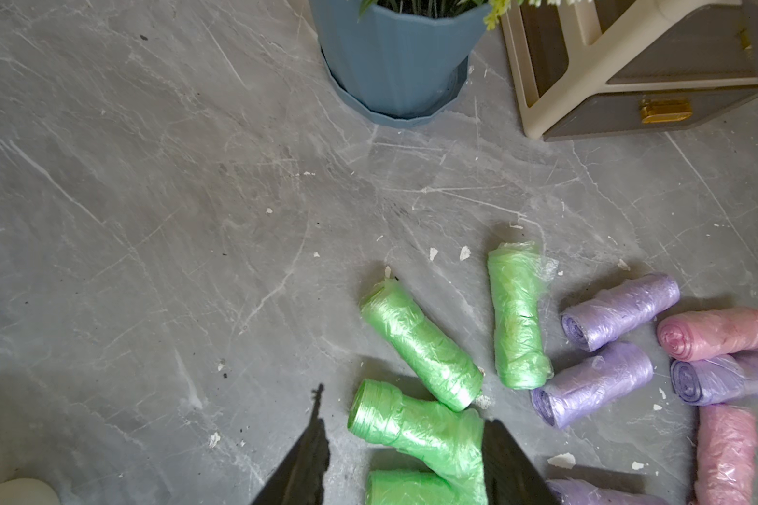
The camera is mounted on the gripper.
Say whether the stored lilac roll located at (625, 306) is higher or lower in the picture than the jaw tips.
In the picture, the stored lilac roll located at (625, 306) appears higher than the jaw tips.
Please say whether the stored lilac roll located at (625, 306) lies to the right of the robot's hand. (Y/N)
Y
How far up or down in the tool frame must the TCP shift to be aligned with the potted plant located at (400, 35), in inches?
Move the gripper 4.3 inches up.
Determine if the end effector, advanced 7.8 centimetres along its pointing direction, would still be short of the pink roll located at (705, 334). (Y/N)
Y
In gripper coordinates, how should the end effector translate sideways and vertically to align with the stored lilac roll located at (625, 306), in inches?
Go 7.5 inches right and 2.9 inches down.
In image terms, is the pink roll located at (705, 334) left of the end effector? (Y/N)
N
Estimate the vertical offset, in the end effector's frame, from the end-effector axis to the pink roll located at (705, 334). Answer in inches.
It's 4.0 inches down.
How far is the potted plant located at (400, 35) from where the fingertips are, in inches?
Close to 7.2 inches.
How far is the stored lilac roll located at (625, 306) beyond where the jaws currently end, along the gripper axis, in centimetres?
Around 16.4 centimetres to go.
